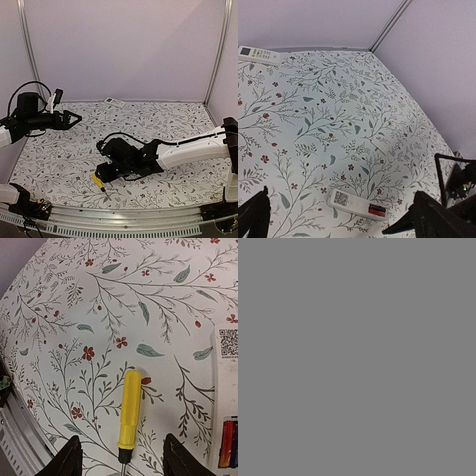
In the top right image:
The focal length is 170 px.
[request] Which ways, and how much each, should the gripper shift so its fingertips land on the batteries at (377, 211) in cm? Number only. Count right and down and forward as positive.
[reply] (7.9, 24.1, 14.5)
